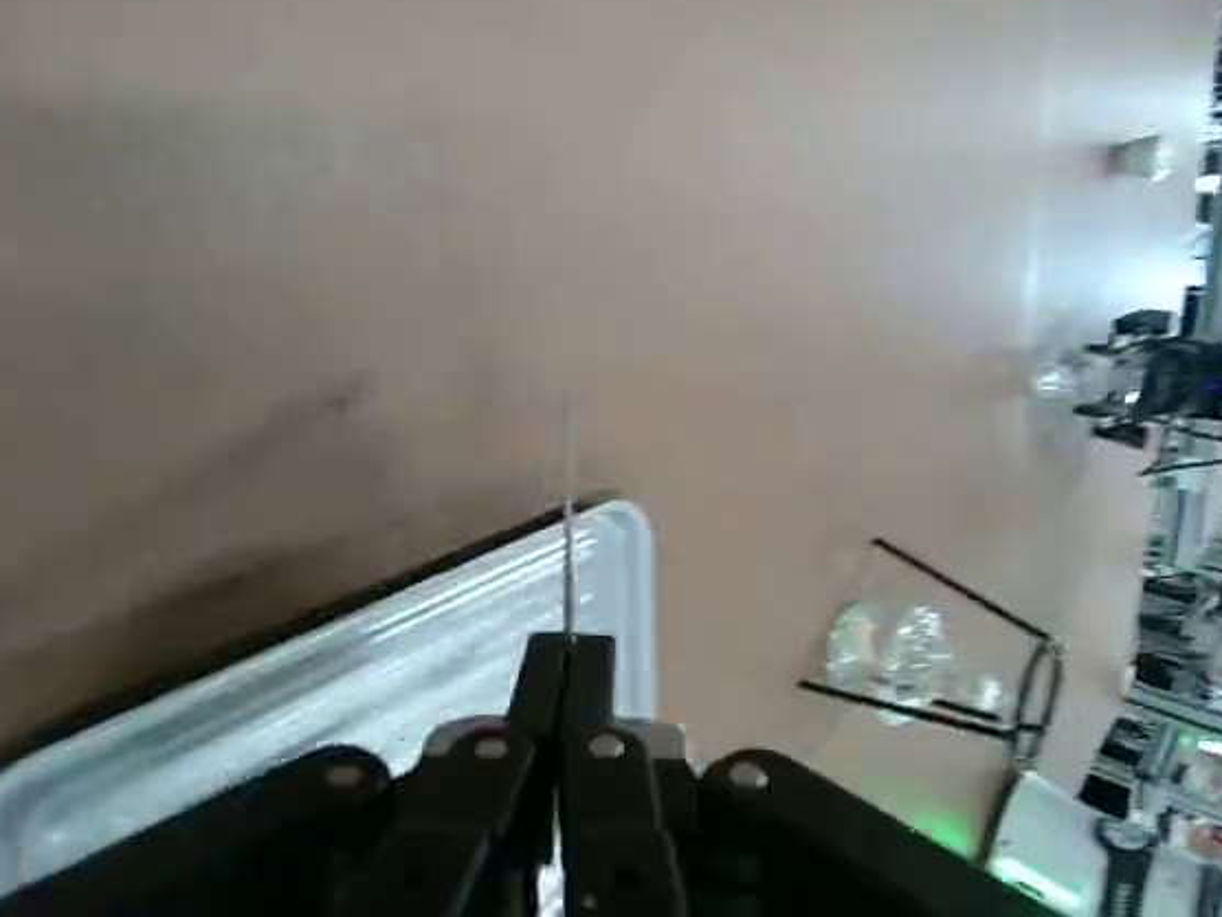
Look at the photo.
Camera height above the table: 23.8 centimeters
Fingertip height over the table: 13.8 centimeters
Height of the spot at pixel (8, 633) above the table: 0.0 centimeters
